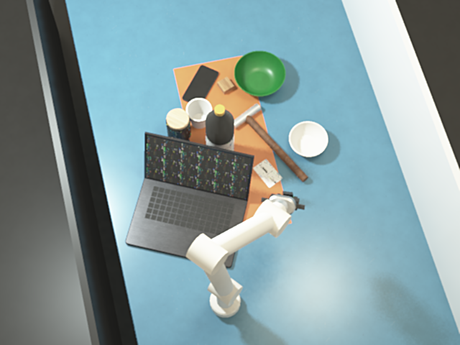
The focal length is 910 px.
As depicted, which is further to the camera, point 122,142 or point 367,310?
point 122,142

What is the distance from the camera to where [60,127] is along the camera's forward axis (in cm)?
275.9

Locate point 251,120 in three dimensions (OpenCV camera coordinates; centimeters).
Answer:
(6.9, -17.0, 297.3)

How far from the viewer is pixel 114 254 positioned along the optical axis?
353.9 cm

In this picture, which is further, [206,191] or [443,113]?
[443,113]

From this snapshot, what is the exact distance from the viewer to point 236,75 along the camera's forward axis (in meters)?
3.018

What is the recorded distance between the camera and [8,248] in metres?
3.548

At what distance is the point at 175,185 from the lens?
2.894 meters

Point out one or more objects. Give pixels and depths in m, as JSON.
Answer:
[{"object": "bottle", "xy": [220, 129], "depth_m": 2.710}, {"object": "bowl", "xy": [259, 73], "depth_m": 3.067}]

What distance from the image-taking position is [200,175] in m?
2.834

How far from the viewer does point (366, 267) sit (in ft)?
9.194

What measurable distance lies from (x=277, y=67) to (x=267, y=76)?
4.8cm

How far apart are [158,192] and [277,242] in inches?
16.11

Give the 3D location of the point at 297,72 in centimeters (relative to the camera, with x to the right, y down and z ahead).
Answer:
(22.7, -33.6, 307.3)

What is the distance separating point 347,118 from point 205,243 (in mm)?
1031

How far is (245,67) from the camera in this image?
3058 millimetres

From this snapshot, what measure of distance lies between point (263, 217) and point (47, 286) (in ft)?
4.770
